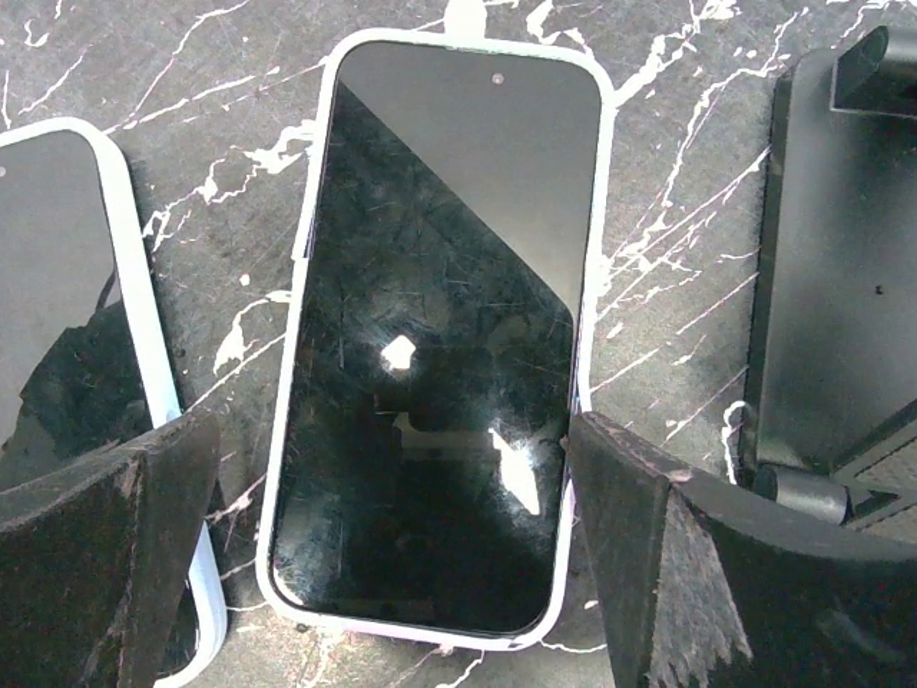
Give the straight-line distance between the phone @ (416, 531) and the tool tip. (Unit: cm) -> 2.8cm.
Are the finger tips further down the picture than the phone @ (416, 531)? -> No.
